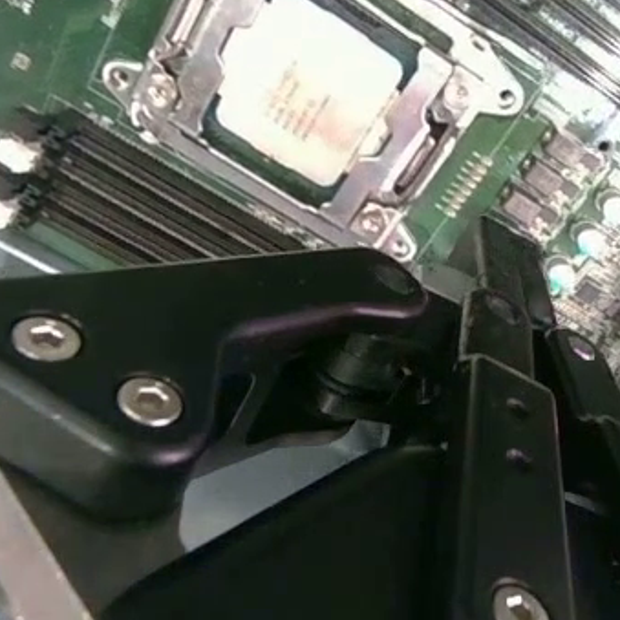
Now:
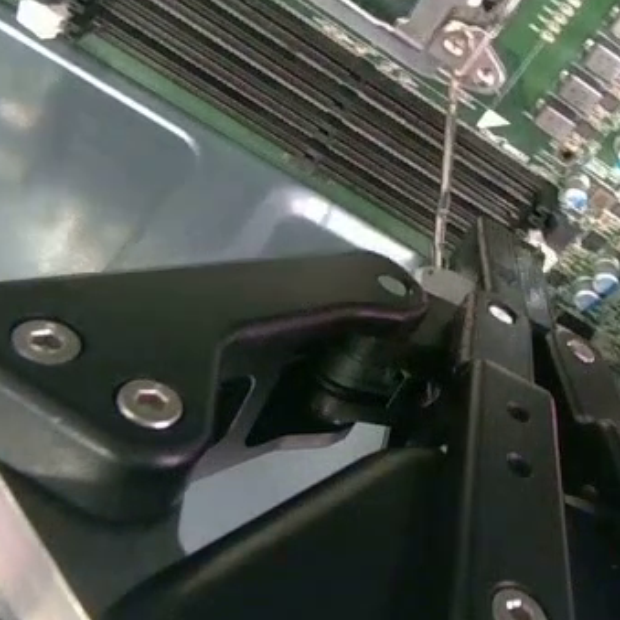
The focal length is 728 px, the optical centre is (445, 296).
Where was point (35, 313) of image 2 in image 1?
on the gripper
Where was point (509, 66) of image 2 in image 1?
[420, 238]
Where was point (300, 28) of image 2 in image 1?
[235, 213]
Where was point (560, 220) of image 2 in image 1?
hidden
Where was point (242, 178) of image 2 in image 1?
hidden
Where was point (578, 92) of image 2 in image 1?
hidden
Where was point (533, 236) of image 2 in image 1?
hidden
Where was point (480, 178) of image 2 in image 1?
hidden
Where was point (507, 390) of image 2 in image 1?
on the gripper
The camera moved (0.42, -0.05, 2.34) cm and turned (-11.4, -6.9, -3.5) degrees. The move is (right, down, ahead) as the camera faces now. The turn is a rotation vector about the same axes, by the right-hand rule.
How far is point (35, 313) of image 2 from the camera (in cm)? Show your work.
Same point in image 1: it moves with the camera, so can't triangulate
Estimated depth ≈ 7.5 cm
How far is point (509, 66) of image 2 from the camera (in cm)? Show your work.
Same point in image 1: (420, 238)
Lens distortion: small
Without the rotation = (420, 238) rotated by (11.4, 6.9, 3.5) degrees = (517, 89)
Parallax in y = 89 - 66 = 23 px
Pixels from centre = 89 - 296 = -207 px
Depth = (focal length · move down - pixels from centre · move ahead) / parallax = (728 · (-0.05) - (-207) · 2.34) / 23 = (-36.4 - (-484.38)) / 23 = 447.98 / 23 = 19.5 cm
